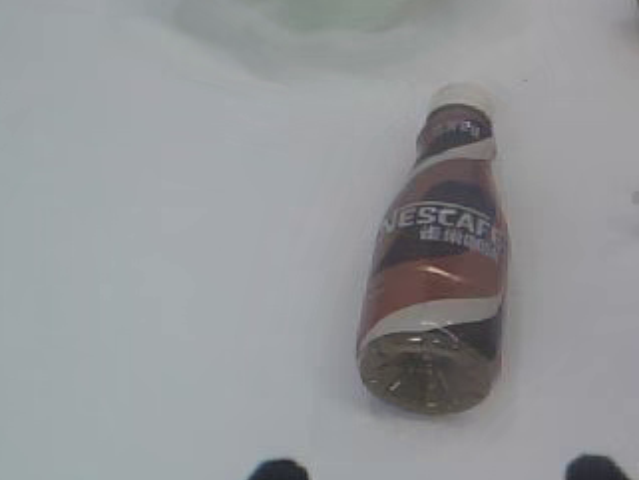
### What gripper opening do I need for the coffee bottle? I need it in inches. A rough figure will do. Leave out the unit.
2

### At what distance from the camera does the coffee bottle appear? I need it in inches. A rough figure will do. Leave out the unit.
15

